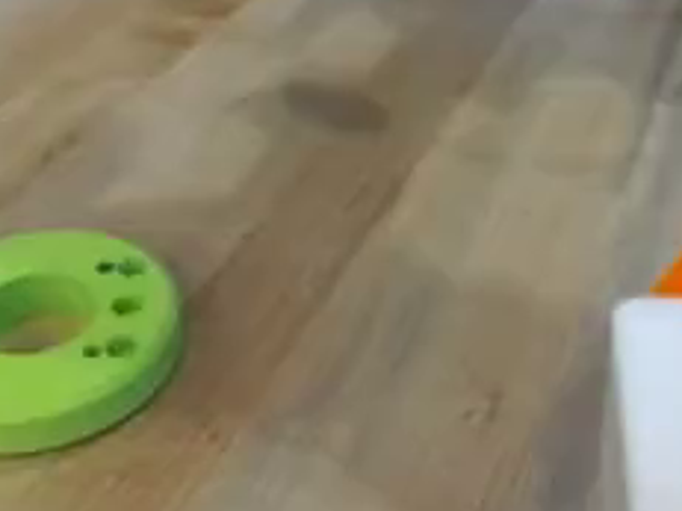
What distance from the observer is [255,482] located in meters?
0.351

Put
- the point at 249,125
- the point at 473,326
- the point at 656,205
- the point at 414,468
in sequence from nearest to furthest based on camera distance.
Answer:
the point at 414,468 < the point at 473,326 < the point at 656,205 < the point at 249,125

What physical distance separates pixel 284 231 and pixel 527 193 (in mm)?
103

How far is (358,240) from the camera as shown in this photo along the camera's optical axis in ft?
1.431

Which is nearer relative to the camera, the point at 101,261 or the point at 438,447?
the point at 438,447

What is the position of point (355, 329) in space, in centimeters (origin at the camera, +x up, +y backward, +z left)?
(-2.6, -39.9, -0.6)

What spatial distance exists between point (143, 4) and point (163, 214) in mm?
175

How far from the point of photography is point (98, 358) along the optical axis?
0.366 m

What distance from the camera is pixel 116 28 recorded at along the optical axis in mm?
562

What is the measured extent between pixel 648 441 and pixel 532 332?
0.284m

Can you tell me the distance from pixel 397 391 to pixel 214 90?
0.669ft

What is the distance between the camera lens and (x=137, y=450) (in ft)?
1.189

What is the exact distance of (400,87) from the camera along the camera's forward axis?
52.1 centimetres

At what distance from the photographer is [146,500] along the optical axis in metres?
0.348

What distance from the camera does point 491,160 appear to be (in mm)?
474

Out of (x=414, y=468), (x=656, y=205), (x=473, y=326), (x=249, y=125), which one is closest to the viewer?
(x=414, y=468)

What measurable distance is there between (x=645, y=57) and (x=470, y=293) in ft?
0.687

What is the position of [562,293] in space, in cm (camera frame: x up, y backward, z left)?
(-1.5, -40.9, -8.5)

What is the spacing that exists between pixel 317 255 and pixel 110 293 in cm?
7.9

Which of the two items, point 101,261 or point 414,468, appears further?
point 101,261

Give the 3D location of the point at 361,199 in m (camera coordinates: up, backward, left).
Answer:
(0.023, -0.456, -0.009)

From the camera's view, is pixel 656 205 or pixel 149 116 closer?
pixel 656 205

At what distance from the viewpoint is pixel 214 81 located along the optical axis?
526 millimetres
